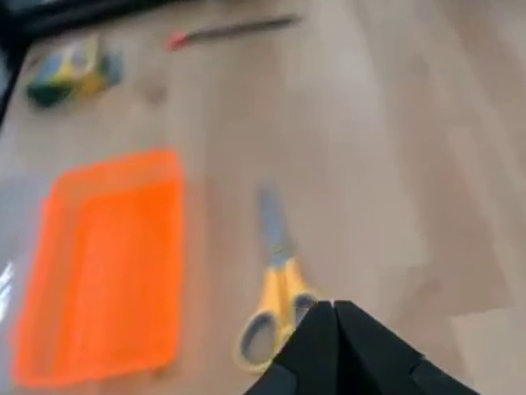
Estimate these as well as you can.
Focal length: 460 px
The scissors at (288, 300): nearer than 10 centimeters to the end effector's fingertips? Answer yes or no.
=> no
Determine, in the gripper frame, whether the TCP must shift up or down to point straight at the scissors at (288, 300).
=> down
